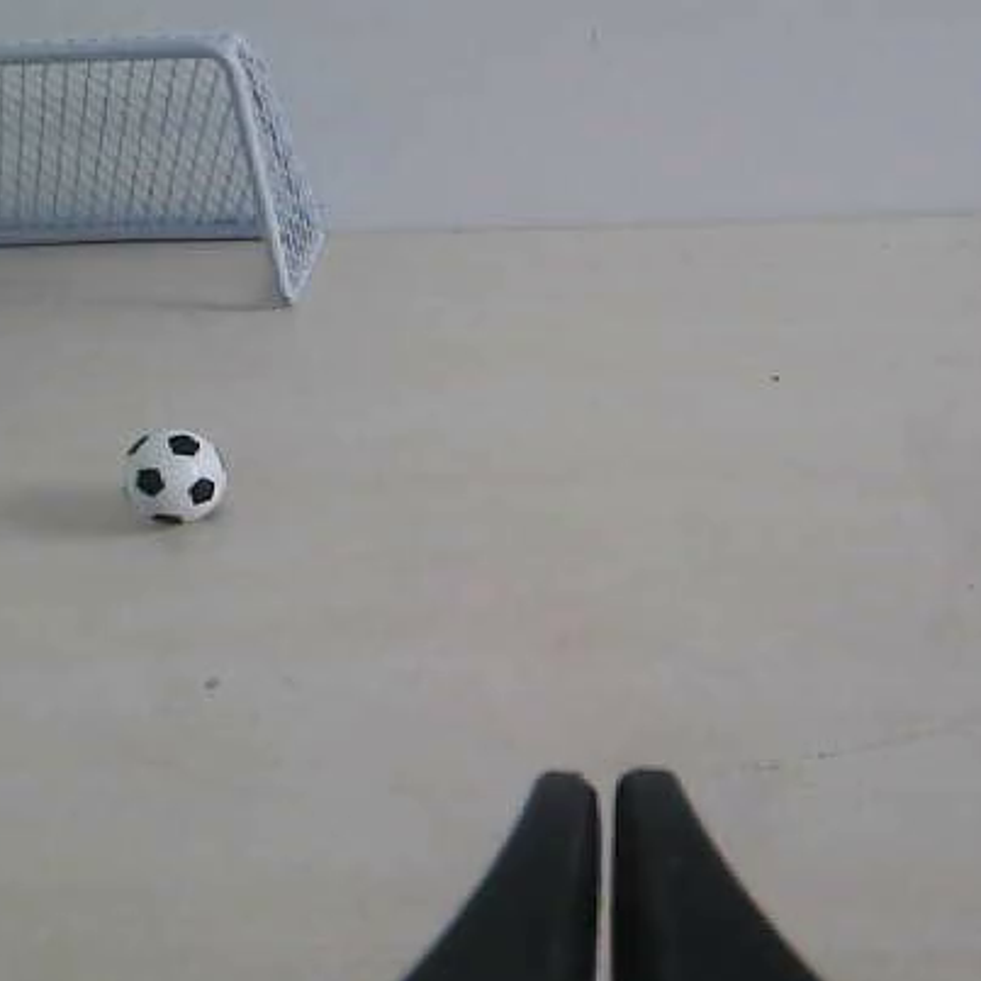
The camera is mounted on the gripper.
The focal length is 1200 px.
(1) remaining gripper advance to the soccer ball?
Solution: 30.9 centimeters forward.
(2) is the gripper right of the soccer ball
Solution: yes
